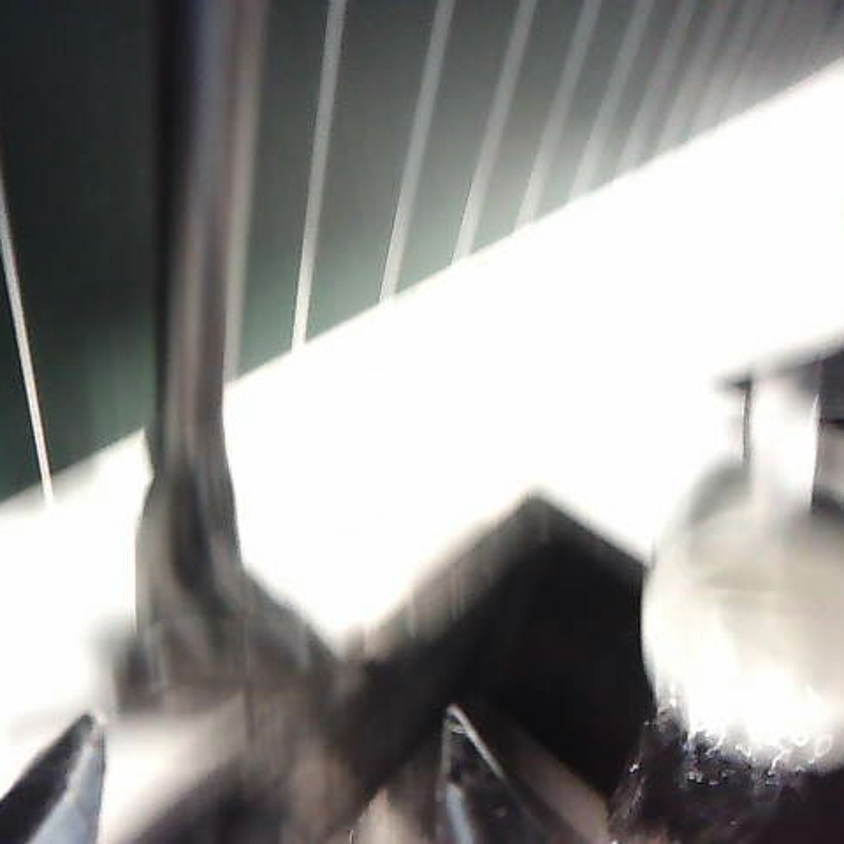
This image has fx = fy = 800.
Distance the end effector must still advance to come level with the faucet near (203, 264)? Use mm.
158 mm or so.

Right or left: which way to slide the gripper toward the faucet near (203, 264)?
Left!

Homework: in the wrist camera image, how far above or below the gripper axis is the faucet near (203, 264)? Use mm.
Moving 8 mm up aligns it.

